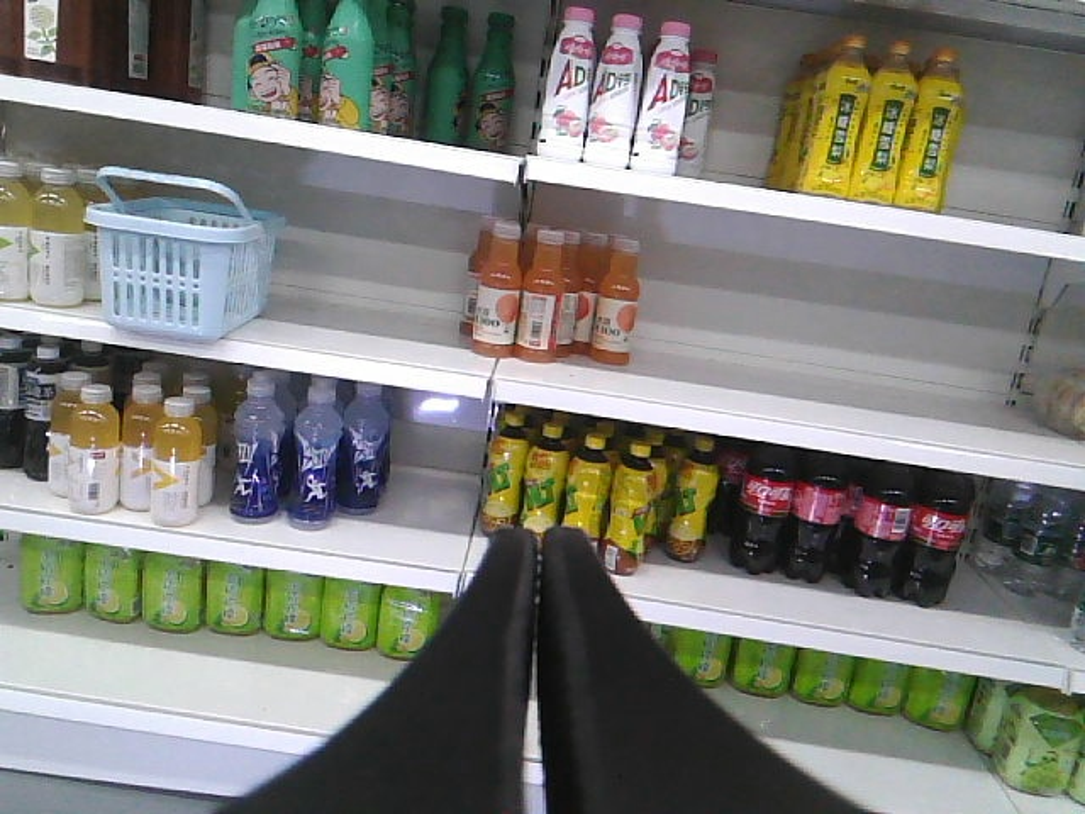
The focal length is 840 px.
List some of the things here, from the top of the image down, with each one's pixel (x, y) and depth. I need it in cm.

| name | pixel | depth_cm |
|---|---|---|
| yellow bottle | [894, 87] | 111.3 |
| white pink bottle | [665, 92] | 111.7 |
| yellow bottle | [843, 92] | 111.2 |
| yellow bottle | [936, 122] | 113.1 |
| light blue basket | [173, 268] | 106.5 |
| orange juice bottle | [500, 275] | 121.8 |
| orange juice bottle | [543, 289] | 122.3 |
| orange juice bottle | [619, 290] | 128.9 |
| blue bottle | [260, 423] | 123.2 |
| blue bottle | [319, 428] | 123.9 |
| blue bottle | [363, 470] | 133.1 |
| dark cola bottle | [768, 482] | 129.7 |
| dark cola bottle | [924, 567] | 130.0 |
| green can | [51, 568] | 136.8 |
| green can | [112, 575] | 136.8 |
| green can | [234, 592] | 138.6 |
| green can | [292, 599] | 139.8 |
| green can | [350, 609] | 139.3 |
| green can | [763, 669] | 141.5 |
| green can | [824, 679] | 141.7 |

